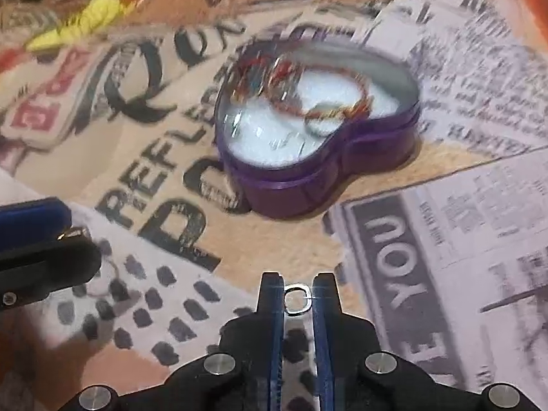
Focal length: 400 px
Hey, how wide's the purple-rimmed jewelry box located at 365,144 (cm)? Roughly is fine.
Roughly 9 centimeters

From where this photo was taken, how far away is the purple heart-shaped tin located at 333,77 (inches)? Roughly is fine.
Roughly 8 inches

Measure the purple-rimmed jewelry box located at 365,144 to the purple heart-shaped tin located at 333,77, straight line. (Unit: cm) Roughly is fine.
Roughly 5 centimeters

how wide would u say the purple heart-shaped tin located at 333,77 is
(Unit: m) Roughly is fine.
Roughly 0.09 meters

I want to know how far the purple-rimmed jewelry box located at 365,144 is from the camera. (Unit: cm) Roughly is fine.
Roughly 18 centimeters

